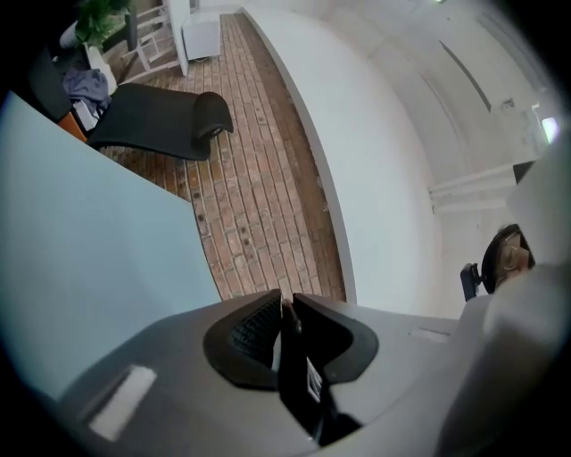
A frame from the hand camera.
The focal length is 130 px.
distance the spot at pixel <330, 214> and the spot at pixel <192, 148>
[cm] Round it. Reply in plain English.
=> 72 cm or so.
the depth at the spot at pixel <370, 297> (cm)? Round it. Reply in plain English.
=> The camera is 68 cm from the spot at pixel <370, 297>.
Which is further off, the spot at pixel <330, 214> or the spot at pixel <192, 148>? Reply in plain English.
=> The spot at pixel <330, 214> sits farther back.
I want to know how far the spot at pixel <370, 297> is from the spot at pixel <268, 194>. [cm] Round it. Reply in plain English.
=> I get 83 cm.
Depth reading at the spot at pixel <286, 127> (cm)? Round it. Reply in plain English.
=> That's 70 cm.
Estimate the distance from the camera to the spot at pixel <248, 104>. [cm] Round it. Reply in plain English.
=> 64 cm from the camera.
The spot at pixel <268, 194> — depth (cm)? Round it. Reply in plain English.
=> Depth: 67 cm.
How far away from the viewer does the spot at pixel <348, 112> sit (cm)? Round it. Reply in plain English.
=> Depth: 68 cm.
